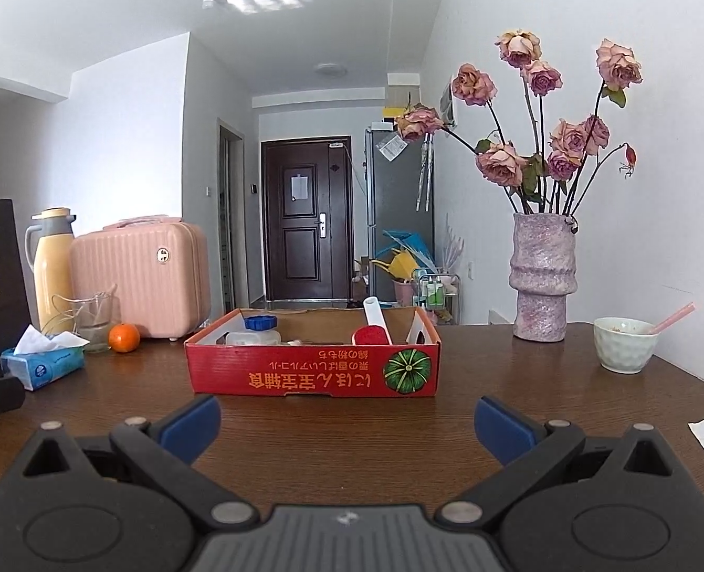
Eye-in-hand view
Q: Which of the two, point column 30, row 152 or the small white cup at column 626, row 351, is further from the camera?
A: I'd go with point column 30, row 152.
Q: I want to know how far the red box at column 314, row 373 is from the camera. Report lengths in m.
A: Approximately 0.475 m.
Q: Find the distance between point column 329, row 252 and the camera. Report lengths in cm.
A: The camera is 507.7 cm from point column 329, row 252.
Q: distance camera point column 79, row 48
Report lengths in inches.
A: It's about 91.5 in away.
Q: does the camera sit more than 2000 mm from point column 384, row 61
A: Yes
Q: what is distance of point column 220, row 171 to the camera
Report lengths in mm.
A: 3881 mm.
